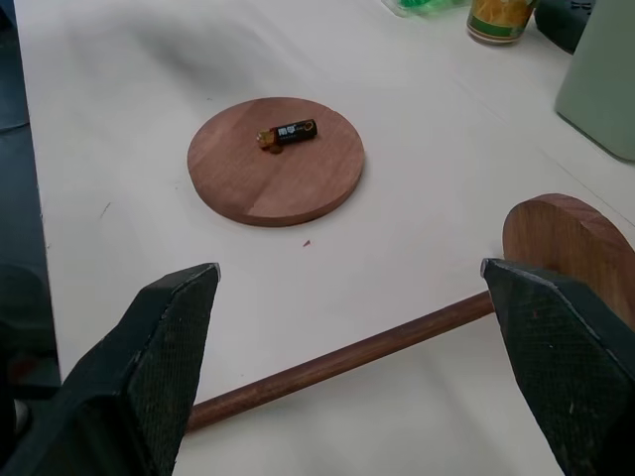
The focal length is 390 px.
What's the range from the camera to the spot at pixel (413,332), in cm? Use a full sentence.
Relative to the camera, the spot at pixel (413,332) sits at a depth of 20.0 cm.
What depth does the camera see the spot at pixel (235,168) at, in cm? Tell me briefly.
The depth of the spot at pixel (235,168) is 29.8 cm.
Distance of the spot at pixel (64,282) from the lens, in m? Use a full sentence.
Relative to the camera, the spot at pixel (64,282) sits at a depth of 0.250 m.
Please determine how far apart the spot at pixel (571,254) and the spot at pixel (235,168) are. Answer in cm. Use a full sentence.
The distance separating the spot at pixel (571,254) and the spot at pixel (235,168) is roughly 22.2 cm.
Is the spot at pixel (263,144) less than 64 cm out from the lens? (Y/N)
Y
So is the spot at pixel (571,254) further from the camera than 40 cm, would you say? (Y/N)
N
